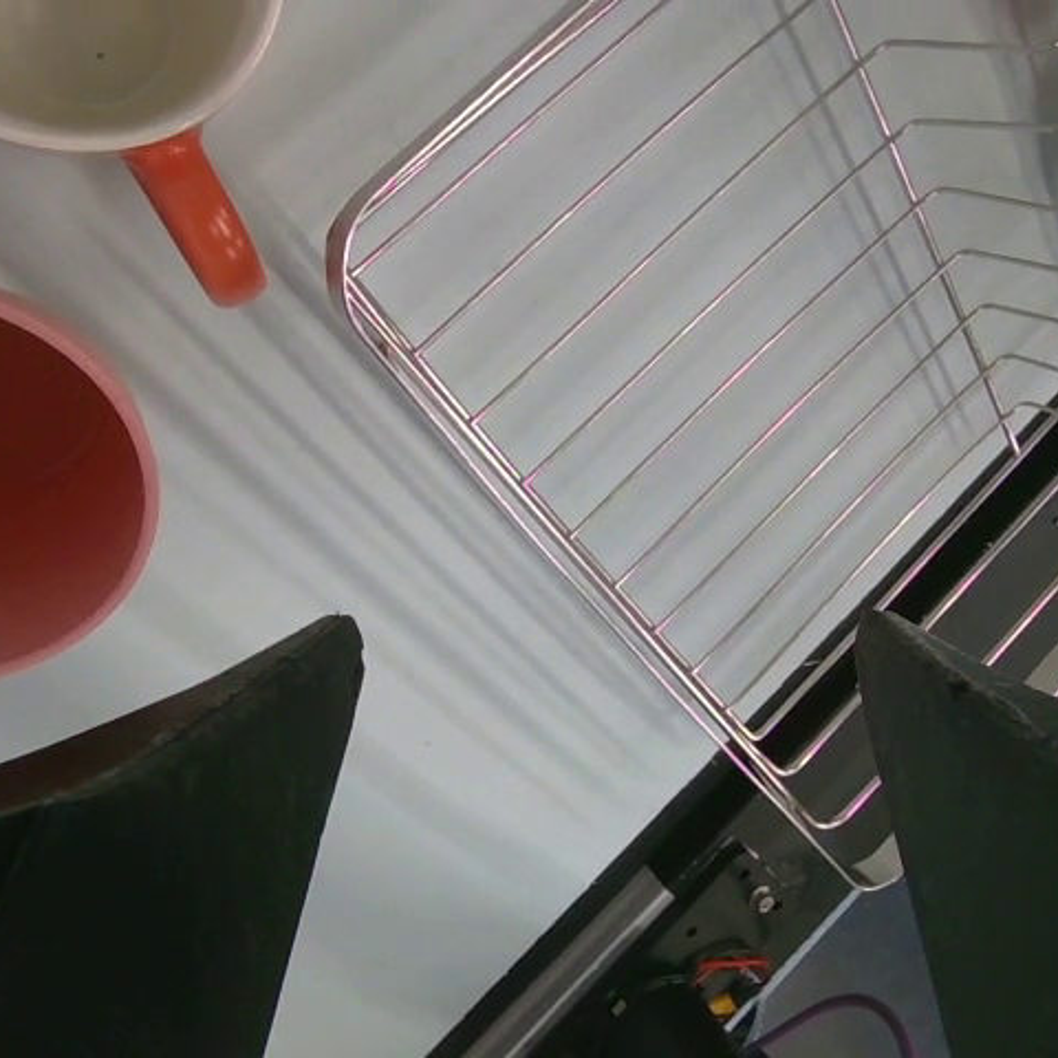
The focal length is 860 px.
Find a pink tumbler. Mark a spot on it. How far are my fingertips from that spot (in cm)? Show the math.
Where the fingertips would meet: pixel (605, 638), depth ≈ 14.9 cm
Pink tumbler: pixel (27, 452), depth ≈ 24.6 cm
Forward = object depth − fingertip depth = 24.6 − 14.9 = 9.7 cm
Right of the fingertips ≈ -16.8 cm
Down from the fingertips ≈ -4.2 cm
Total distance = √(forward² + right² + down²) = √(9.7² + (-16.8)² + (-4.2)²) = 19.8 cm
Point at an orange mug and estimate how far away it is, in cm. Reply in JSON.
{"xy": [126, 78], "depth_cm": 22.9}
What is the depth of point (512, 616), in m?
0.341
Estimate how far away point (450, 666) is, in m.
0.336
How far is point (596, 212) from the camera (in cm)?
30.7
